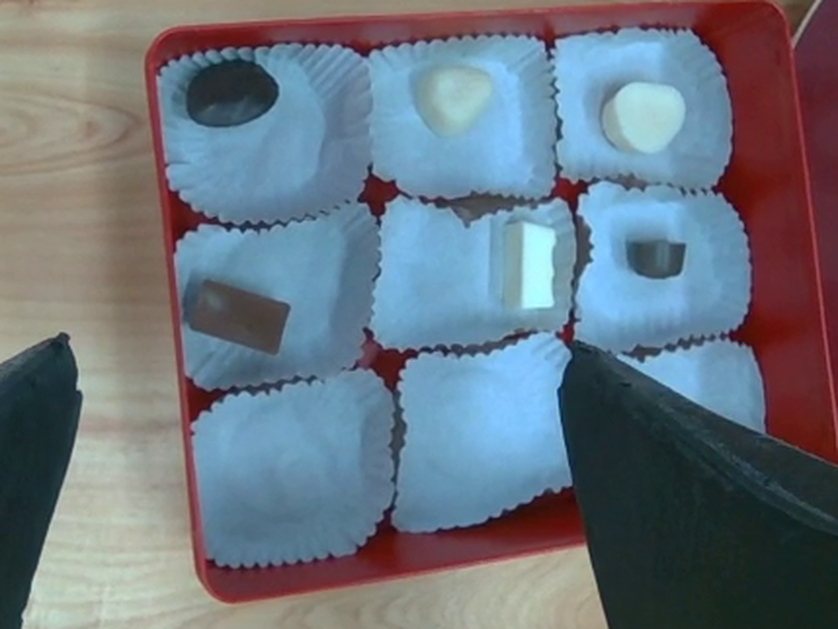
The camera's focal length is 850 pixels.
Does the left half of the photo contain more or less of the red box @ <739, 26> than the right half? Less
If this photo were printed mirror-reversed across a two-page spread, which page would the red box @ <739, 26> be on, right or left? Left
